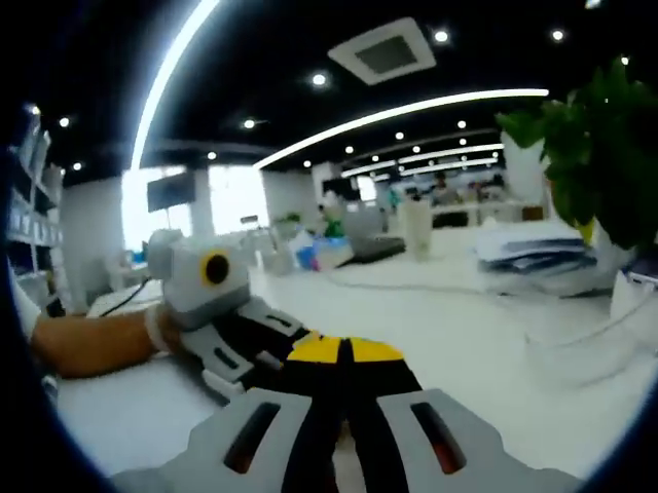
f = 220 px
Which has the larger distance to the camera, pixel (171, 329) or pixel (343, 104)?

pixel (343, 104)

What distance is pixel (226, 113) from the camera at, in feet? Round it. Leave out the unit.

9

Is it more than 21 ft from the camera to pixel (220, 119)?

No

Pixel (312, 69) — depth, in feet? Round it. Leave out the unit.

7

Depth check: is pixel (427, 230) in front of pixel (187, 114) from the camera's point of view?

Yes

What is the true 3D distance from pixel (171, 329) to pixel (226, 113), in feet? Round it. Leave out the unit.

13

